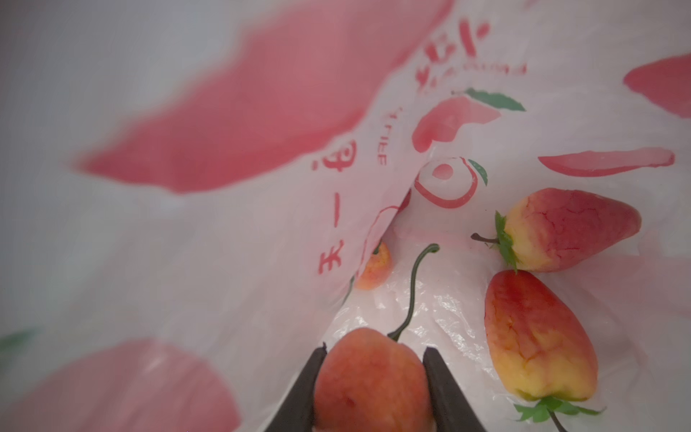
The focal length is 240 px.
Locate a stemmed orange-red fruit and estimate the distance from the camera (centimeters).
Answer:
(370, 389), 6.8 centimeters

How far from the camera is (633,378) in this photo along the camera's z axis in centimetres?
14.9

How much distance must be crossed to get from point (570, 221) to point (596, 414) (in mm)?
116

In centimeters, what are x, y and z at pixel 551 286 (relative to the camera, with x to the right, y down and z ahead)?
(13.6, 4.3, 17.3)

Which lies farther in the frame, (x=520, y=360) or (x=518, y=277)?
(x=518, y=277)

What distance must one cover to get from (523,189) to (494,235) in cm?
4.2

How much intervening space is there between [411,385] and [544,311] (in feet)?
0.40

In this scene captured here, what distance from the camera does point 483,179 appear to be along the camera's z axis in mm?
201

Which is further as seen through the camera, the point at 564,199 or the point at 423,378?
the point at 564,199

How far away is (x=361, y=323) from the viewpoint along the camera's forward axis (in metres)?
0.20

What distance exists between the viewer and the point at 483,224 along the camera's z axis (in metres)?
0.19

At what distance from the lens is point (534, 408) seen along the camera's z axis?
156 millimetres

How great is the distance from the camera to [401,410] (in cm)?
6.6

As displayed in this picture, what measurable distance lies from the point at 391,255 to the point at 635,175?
0.18 m

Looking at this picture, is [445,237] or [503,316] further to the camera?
[445,237]

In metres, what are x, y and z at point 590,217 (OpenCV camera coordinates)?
(0.132, -0.003, 0.140)

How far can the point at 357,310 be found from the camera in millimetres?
207

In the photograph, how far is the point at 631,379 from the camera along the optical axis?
0.489 ft
